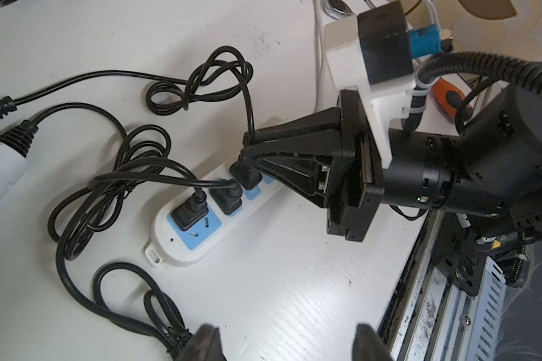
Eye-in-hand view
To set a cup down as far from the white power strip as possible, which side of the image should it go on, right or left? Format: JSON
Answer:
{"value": "right"}
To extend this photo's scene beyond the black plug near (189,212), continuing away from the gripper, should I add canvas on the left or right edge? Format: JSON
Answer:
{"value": "left"}
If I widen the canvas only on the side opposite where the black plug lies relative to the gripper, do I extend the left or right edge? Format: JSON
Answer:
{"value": "right"}
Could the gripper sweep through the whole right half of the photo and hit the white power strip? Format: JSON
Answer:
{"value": "no"}
